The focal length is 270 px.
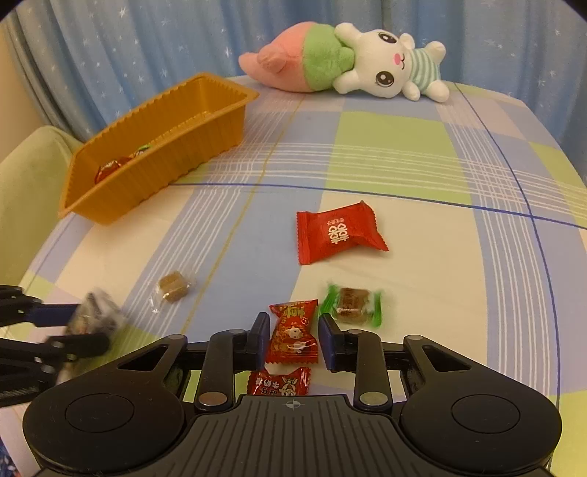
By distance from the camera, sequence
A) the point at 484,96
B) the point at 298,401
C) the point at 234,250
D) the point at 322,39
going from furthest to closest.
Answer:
the point at 484,96 > the point at 322,39 > the point at 234,250 > the point at 298,401

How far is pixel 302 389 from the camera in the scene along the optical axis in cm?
15.0

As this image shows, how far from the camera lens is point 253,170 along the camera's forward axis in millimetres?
295

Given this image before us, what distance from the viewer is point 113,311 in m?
0.173

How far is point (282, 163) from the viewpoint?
0.959 ft

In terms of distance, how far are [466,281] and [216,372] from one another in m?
0.187

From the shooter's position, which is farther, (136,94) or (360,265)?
(136,94)

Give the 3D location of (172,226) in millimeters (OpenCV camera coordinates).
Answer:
(-123, -28, 263)

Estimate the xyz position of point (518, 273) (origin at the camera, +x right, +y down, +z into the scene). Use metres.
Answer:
(0.185, 0.016, 0.168)

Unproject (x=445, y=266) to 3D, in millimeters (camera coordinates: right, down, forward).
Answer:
(117, 10, 187)

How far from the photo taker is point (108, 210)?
0.889 feet

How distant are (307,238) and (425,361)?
0.153 meters

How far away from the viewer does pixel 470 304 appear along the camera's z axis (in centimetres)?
16.5

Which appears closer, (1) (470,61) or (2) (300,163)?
(2) (300,163)

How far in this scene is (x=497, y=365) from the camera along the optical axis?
13.4 cm

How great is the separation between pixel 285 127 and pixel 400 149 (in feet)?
0.509

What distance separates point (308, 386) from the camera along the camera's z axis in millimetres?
153

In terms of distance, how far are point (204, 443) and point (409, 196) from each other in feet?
0.810

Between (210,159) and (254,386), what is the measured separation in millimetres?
278

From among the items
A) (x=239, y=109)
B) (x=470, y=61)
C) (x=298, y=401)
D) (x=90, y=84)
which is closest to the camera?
(x=298, y=401)

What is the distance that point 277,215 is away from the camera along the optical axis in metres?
0.247

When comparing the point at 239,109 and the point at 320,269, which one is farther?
the point at 239,109

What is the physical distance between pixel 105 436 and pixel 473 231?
0.854 ft
